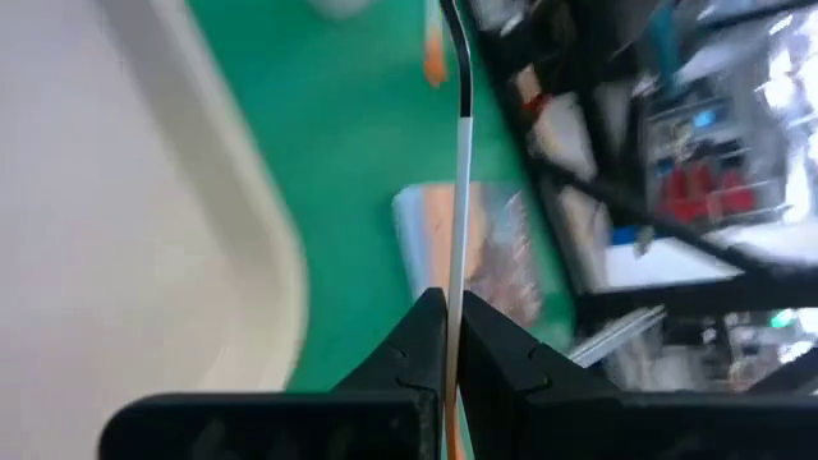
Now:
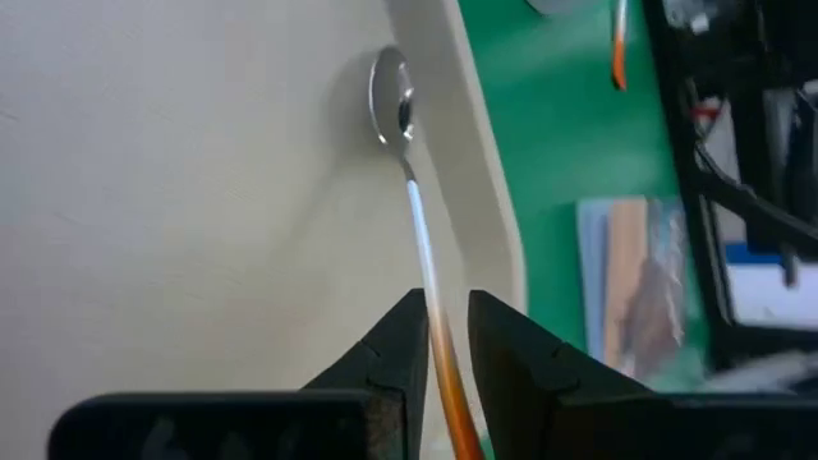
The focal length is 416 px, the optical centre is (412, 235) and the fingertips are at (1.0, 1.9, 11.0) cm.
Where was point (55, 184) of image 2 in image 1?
out of view
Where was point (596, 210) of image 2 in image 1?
[417, 196]
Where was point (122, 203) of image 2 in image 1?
out of view
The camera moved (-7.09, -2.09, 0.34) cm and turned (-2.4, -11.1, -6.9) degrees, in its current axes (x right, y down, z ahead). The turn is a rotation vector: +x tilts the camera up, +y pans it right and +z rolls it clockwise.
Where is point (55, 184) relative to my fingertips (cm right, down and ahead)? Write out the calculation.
Match in image 1: out of view, so can't triangulate
Depth ~ 9.4 cm
Right of the camera ~ -8.2 cm
Down from the camera ~ -1.2 cm
From the fingertips = (right, down, depth) - fingertips = (-8.2, -1.2, 9.4) - (1.0, 1.9, 11.0) = (-9.2, -3.1, -1.6) cm
Would the fingertips close on that exact spot? no
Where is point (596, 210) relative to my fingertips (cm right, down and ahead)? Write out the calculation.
Match in image 1: (417, 196)
Lens distortion: small
Corrected for the turn = (417, 196) rotated by (2.4, 11.1, 6.9) degrees = (505, 183)
Disparity in x = 505 - 596 = -91 px
Pixels from centre = 505 - 412 = 93 px
Depth = (focal length * move right - pixels from centre * move ahead) / disparity = (416 * (-7.09) - 93 * 0.34) / (-91) = (-2949.44 - 31.62) / (-91) = -2981.06 / (-91) = 32.8 cm
Right of the camera = (x - centre x) * depth / focal length = (596 - 412) * 32.8 / 416 = 14.5 cm
Down from the camera = (y - centre y) * depth / focal length = (210 - 235) * 32.8 / 416 = -2.0 cm
From the fingertips = (right, down, depth) - fingertips = (14.5, -2.0, 32.8) - (1.0, 1.9, 11.0) = (13.5, -3.9, 21.8) cm
Would the fingertips close on that exact spot? no
